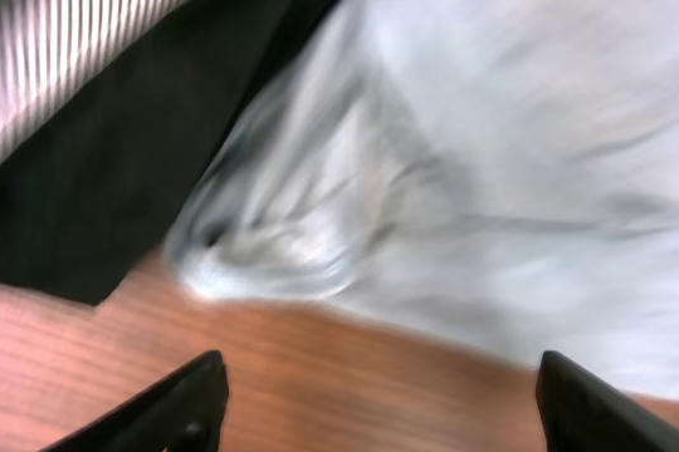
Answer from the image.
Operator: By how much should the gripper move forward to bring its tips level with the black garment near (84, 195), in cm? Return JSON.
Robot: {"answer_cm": 3.3}
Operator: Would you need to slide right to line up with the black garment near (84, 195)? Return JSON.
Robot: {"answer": false}
